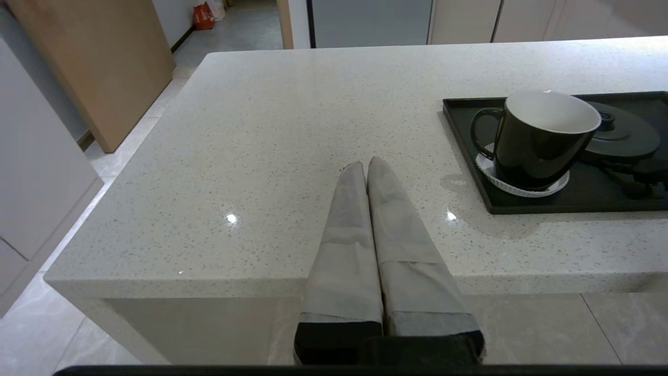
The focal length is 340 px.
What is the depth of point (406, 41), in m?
1.815
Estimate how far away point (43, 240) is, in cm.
146.6
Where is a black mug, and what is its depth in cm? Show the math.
Position in the image: (548, 120)
Edge pixels: (511, 94), (567, 170)
Size in the image = sqrt((567 - 511)**2 + (170 - 94)**2) = 94 px
Real size ~ 10.2 cm
Depth = focal length * real size / size in the image = 340 * 10.2 / 94 = 36.9 cm
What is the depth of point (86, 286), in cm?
36.0
